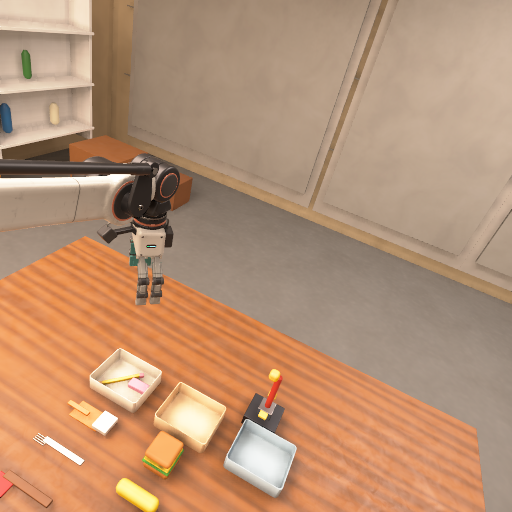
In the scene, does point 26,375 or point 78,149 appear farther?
point 78,149

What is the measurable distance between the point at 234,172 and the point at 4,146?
2127mm

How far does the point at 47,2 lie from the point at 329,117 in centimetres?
245.8

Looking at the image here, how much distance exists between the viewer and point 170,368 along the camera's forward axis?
119.3cm

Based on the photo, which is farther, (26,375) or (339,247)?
(339,247)

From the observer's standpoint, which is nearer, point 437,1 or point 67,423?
point 67,423

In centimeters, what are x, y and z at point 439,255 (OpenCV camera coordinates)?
(179.7, -0.5, 366.3)

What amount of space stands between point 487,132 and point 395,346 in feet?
6.23

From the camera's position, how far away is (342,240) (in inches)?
153.74

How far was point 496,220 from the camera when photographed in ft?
10.93

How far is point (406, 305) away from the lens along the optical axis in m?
3.21

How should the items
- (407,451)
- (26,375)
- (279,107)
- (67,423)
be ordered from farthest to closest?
(279,107)
(407,451)
(26,375)
(67,423)

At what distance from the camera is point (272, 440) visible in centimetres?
105.4

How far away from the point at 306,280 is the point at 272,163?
139.8 cm

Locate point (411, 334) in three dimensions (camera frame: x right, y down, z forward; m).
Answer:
(1.204, 0.608, 2.896)

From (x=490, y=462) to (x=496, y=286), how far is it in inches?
79.69

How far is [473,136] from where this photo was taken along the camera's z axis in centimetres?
308.8

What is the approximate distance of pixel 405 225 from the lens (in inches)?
142.72

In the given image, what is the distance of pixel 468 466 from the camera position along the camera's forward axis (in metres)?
1.16

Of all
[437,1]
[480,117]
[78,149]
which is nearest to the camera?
[437,1]

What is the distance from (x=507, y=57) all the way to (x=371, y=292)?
2047 mm

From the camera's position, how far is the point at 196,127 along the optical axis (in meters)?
4.04

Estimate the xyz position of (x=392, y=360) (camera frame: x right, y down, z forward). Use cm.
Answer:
(95.2, 72.9, 260.9)
